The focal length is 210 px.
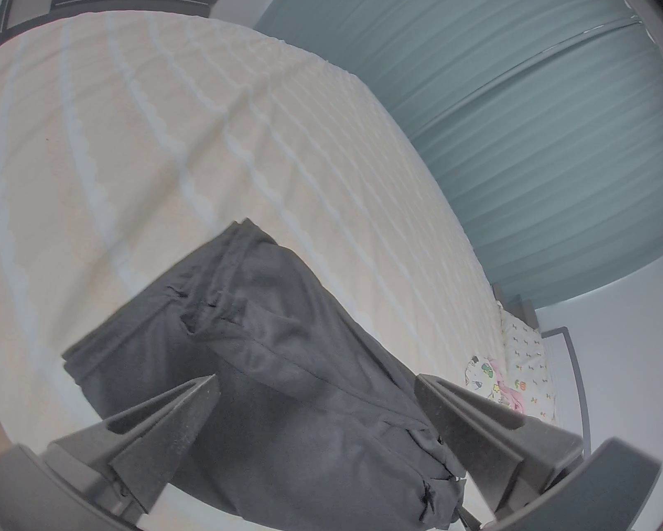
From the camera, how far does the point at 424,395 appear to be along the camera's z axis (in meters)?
0.081

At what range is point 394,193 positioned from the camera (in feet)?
1.578

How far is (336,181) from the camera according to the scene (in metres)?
0.319

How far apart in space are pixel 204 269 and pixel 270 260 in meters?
0.058

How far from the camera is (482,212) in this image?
1.355m

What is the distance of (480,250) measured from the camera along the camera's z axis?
58.48 inches

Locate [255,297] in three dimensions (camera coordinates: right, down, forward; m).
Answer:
(-0.060, 0.025, 0.162)

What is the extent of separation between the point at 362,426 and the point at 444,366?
10.28 inches

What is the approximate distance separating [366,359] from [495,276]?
1.828m

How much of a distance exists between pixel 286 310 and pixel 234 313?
0.047m

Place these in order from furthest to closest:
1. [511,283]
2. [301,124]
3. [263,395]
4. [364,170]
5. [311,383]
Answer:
[511,283]
[364,170]
[301,124]
[311,383]
[263,395]

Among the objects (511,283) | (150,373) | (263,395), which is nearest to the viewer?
(150,373)

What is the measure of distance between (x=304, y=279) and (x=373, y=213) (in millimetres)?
210

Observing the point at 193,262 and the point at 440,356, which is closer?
the point at 193,262

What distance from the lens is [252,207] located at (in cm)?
19.6

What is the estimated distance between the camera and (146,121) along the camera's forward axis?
0.139 metres

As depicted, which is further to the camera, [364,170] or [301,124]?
[364,170]

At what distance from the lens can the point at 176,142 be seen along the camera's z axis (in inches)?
5.75

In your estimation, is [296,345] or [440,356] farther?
[440,356]

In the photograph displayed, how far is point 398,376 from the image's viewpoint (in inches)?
10.13

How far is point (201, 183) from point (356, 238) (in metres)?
0.202

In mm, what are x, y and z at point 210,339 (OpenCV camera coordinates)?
(-81, 49, 125)

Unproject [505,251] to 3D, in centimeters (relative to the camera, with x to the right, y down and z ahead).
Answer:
(132.8, -11.9, 139.0)
